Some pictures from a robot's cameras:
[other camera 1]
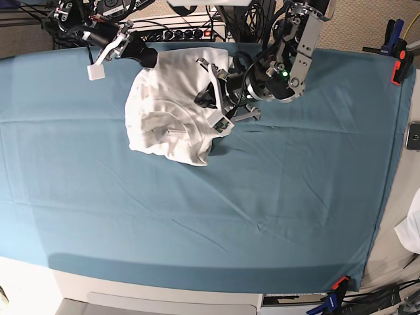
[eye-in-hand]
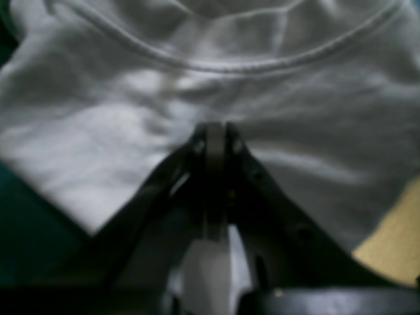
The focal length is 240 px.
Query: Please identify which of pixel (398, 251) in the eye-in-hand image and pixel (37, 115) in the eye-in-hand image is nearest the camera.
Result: Pixel (37, 115) in the eye-in-hand image
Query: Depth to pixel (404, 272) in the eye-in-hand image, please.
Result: Approximately 47.2 inches
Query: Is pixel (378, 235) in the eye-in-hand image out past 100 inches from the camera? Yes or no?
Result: No
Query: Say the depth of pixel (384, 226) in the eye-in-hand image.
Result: Approximately 46.4 inches
